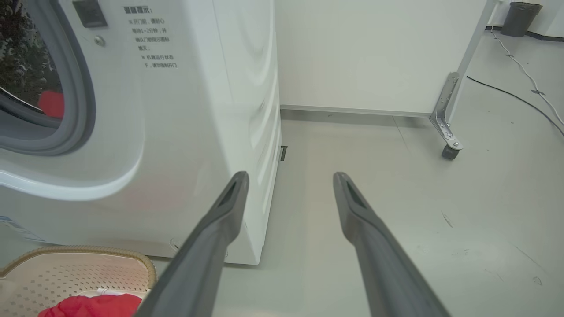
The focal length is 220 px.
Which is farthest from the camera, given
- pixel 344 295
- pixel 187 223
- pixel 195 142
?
pixel 344 295

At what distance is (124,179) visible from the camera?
0.926 ft

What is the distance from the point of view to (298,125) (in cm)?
85.2

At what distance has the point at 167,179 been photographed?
0.868 ft

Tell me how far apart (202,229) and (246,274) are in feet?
1.382

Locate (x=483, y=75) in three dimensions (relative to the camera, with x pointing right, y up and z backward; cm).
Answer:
(115.9, 46.9, -118.6)

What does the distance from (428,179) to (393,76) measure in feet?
1.116

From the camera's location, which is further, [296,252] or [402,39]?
[402,39]

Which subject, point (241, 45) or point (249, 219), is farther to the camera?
point (249, 219)

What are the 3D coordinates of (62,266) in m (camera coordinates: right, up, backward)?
(-0.383, -0.191, -0.356)

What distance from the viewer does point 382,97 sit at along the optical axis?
745mm

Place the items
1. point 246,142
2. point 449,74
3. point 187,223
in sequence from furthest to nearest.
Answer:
point 449,74, point 187,223, point 246,142

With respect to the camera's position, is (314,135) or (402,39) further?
(314,135)

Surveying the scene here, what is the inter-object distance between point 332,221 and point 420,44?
573mm

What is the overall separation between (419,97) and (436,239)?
47.8 cm

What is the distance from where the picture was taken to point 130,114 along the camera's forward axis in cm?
22.3

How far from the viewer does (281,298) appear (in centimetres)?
39.8

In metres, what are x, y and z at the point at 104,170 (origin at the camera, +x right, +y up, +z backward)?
(-0.243, -0.018, -0.290)

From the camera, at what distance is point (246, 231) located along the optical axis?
1.104ft

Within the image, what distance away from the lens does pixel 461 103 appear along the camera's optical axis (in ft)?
3.133

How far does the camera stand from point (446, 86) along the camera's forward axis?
0.685m

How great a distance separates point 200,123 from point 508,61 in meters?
2.070

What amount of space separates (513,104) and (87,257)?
5.176 ft
